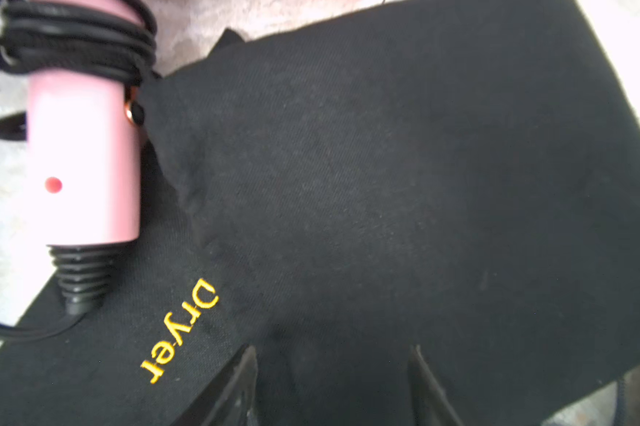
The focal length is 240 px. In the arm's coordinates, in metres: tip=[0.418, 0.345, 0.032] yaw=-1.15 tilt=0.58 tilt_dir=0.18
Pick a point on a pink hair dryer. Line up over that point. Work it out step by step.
Pink hair dryer: pixel (84, 44)
Going straight down, the gripper lands at: (331, 342)
Offset right in the picture ≈ -0.093 m
Offset up in the picture ≈ 0.106 m
Picture right, in the arm's axes = (cos(yaw), sin(yaw)) = (cos(-1.15), sin(-1.15)) = (0.408, -0.913)
Picture up, in the arm's axes = (-sin(yaw), cos(yaw)) = (0.913, 0.408)
Move = offset right · picture right + offset up · picture up = -0.093 · (0.408, -0.913) + 0.106 · (0.913, 0.408) = (0.059, 0.128) m
Goal = tip + move = (0.418, 0.345) + (0.059, 0.128) = (0.477, 0.473) m
Length of the move = √(0.059² + 0.128²) = 0.141 m
Lined up before moving (within 0.02 m)? 0.141 ≥ 0.02, so no
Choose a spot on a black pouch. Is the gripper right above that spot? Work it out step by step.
Black pouch: pixel (412, 170)
Going straight down, the gripper lands at: (331, 342)
Offset right in the picture ≈ 0.039 m
Offset up in the picture ≈ 0.075 m
Picture right, in the arm's axes = (cos(yaw), sin(yaw)) = (cos(-1.15), sin(-1.15)) = (0.408, -0.913)
Picture up, in the arm's axes = (-sin(yaw), cos(yaw)) = (0.913, 0.408)
Move = offset right · picture right + offset up · picture up = 0.039 · (0.408, -0.913) + 0.075 · (0.913, 0.408) = (0.084, -0.005) m
Goal = tip + move = (0.418, 0.345) + (0.084, -0.005) = (0.502, 0.340) m
Length of the move = √(0.084² + (-0.005)²) = 0.084 m
Lined up (within 0.02 m)? 0.084 ≥ 0.02, so no
